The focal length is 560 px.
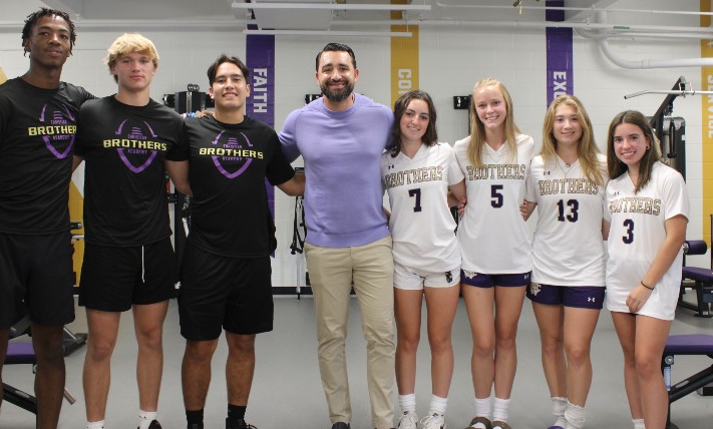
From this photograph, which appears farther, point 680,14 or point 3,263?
point 680,14

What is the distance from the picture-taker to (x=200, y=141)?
242 centimetres

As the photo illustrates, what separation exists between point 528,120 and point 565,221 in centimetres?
445

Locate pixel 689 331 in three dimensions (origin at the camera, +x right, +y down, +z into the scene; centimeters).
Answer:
(281, 99, 480)

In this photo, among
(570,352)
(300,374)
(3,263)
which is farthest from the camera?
(300,374)

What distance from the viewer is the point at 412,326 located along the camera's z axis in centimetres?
260

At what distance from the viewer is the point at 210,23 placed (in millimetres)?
6269

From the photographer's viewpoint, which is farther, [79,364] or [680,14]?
[680,14]

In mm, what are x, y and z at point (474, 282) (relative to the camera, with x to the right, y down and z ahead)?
(545, 312, 2596)

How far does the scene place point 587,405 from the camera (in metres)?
3.12

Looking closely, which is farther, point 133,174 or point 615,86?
point 615,86

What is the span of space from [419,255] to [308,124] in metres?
0.78

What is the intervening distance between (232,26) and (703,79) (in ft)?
18.4

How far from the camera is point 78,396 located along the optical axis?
319 centimetres

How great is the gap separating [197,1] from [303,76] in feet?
4.83

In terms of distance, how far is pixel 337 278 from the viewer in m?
2.54

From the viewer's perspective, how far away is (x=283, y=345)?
172 inches

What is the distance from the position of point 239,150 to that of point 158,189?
38 cm

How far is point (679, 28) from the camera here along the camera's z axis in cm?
651

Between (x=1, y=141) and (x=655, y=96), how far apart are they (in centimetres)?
688

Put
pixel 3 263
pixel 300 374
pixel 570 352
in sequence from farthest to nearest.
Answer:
pixel 300 374 → pixel 570 352 → pixel 3 263

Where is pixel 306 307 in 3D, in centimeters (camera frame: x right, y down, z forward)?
(-53, 97, 584)

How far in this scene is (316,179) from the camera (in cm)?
252
